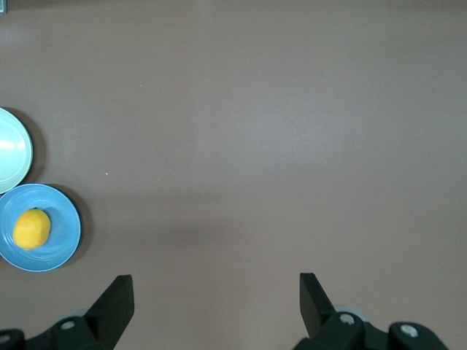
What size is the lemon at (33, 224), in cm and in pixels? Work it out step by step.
True size: about 8.4 cm
Opposite edges: (22, 248), (41, 210)
Size in the image = sqrt((41 - 22)^2 + (248 - 210)^2) = 42 px
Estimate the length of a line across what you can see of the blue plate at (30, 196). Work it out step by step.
True size: about 19.6 cm
Opposite edges: (40, 184), (40, 271)
Size in the image = 271 - 184 = 87 px
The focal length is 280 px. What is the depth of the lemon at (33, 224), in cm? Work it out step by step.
Distance = focal length * true size / size in the image = 280 * 8.4 / 42 = 56.0 cm
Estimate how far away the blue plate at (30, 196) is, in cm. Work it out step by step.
Distance = focal length * true size / size in the image = 280 * 19.6 / 87 = 63.1 cm
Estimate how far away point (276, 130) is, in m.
0.628
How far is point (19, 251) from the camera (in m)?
0.637
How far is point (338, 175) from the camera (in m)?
0.634
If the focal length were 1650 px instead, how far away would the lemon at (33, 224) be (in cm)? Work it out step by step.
Distance = focal length * true size / size in the image = 1650 * 8.4 / 42 = 330.0 cm
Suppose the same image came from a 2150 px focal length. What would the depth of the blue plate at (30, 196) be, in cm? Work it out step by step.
Distance = focal length * true size / size in the image = 2150 * 19.6 / 87 = 484.4 cm
